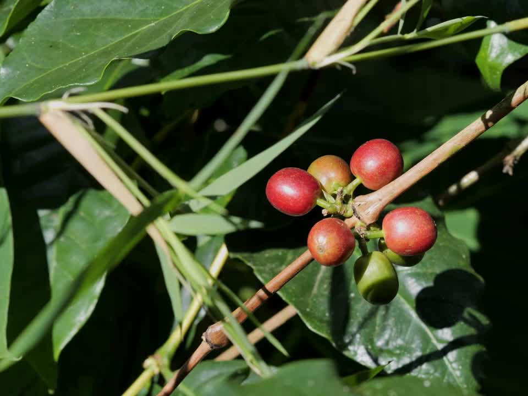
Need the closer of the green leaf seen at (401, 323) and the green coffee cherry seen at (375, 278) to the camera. It looks like the green coffee cherry is nearer.
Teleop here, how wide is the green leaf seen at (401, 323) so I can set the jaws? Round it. Roughly 0.05 m.
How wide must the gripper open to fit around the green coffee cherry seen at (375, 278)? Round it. About 0.01 m across.
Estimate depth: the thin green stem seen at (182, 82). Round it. That's 0.24 m.
